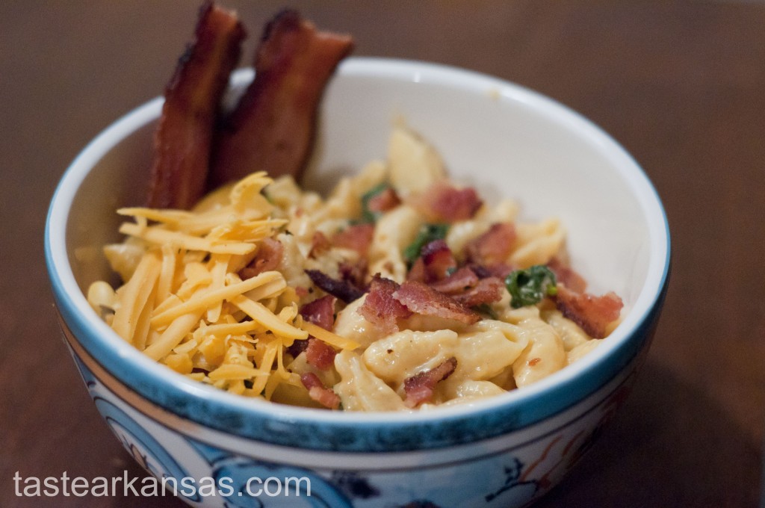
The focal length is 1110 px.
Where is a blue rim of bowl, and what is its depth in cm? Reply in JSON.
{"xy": [365, 424], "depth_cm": 25.1}
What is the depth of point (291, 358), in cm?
30.0
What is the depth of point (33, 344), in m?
0.356
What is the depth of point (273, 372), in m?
0.292
